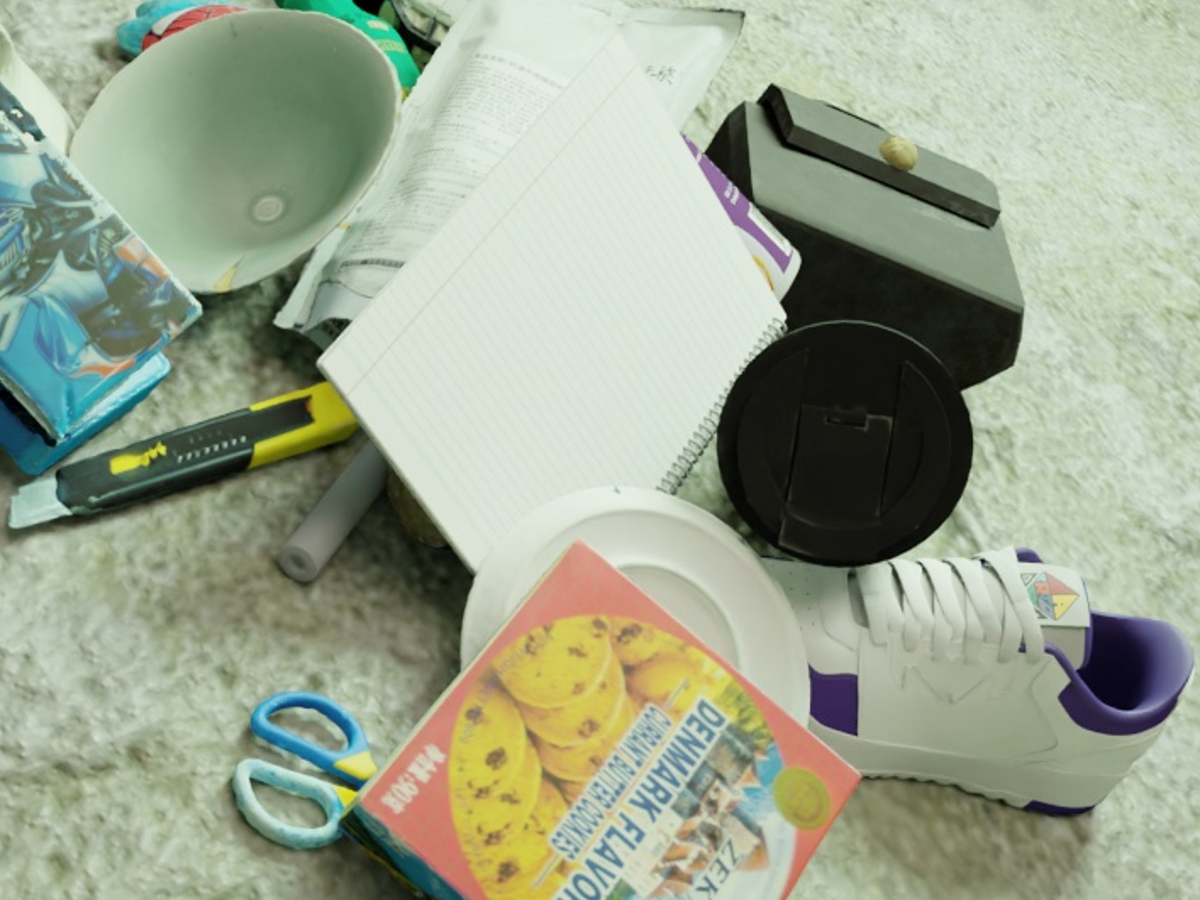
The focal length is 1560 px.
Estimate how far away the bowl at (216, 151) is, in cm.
78.0
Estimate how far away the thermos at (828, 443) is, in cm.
75.3
